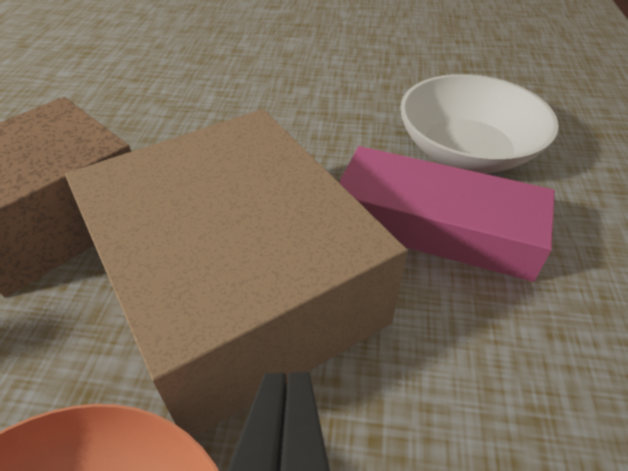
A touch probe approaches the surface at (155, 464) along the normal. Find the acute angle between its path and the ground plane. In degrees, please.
48°
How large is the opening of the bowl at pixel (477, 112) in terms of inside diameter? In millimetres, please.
142 millimetres
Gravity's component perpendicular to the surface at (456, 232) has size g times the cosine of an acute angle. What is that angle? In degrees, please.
90°
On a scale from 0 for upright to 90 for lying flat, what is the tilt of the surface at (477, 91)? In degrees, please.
31°
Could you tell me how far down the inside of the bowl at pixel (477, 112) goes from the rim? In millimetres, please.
37 millimetres
